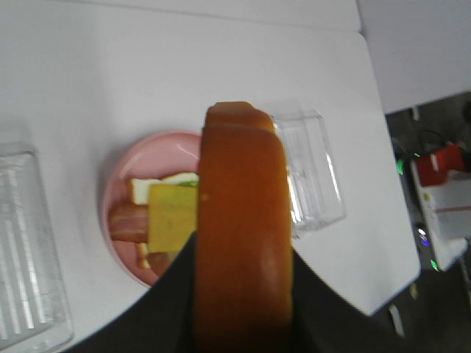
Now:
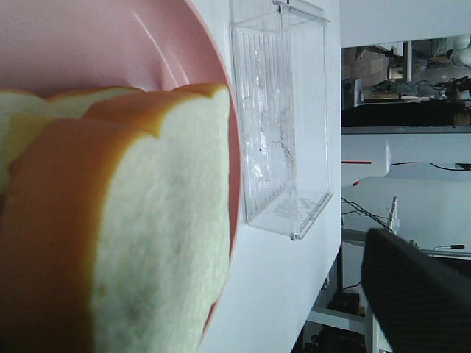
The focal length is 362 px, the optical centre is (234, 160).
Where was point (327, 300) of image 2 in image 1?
out of view
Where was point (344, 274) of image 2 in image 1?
out of view
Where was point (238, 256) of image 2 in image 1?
hidden
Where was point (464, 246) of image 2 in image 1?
out of view
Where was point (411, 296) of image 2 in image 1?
on the gripper
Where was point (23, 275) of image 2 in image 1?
on the gripper
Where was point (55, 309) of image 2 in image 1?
on the gripper
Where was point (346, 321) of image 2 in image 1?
out of view
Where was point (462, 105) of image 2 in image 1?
out of view
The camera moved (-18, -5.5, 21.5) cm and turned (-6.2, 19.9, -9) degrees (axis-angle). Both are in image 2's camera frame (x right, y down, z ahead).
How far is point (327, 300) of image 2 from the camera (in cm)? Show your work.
Same point in image 1: out of view, so can't triangulate
Depth by eye ≈ 370.2 cm
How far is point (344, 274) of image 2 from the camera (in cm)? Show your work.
Same point in image 1: out of view, so can't triangulate
Depth by eye ≈ 382.1 cm
